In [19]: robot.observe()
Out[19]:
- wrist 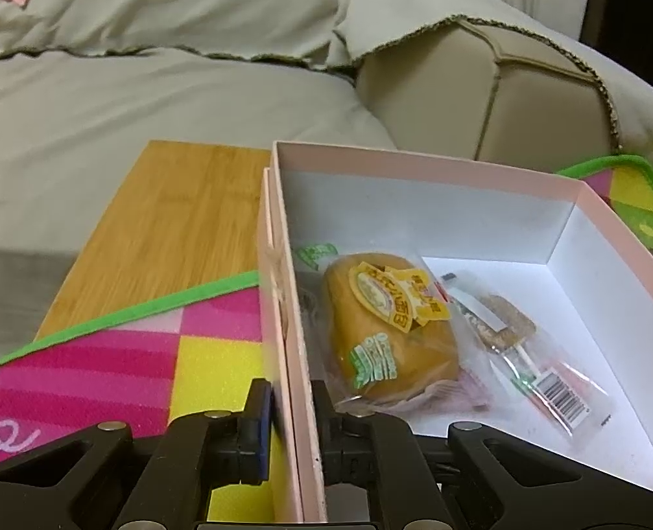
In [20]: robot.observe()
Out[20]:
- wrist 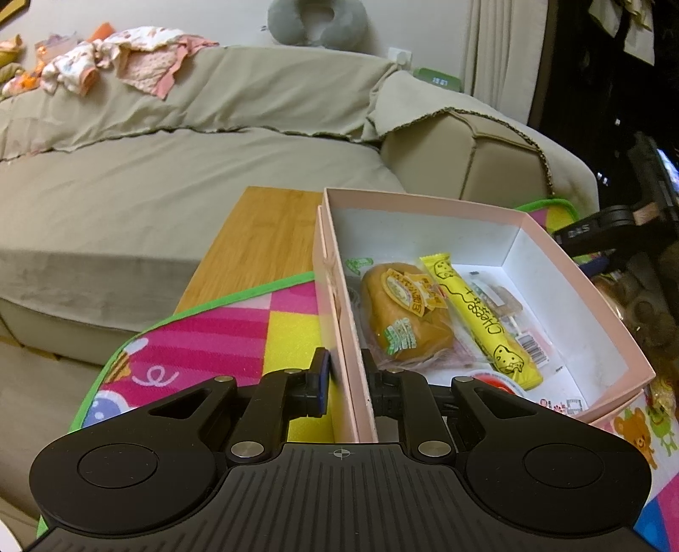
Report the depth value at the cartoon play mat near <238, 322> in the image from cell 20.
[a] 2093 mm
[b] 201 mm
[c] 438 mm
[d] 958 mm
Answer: b
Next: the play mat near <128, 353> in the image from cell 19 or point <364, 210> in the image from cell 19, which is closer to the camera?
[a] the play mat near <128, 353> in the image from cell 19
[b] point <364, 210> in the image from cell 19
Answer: a
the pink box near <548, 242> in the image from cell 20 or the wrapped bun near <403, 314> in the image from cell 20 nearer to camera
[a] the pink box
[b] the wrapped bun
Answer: b
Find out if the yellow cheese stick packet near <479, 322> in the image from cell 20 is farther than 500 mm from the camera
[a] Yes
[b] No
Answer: b
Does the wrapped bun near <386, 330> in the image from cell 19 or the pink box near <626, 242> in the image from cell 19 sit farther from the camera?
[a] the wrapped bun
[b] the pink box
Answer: b
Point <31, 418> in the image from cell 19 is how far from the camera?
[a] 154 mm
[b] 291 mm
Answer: a
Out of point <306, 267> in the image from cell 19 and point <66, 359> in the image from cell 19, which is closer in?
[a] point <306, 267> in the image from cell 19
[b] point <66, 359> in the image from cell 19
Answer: b
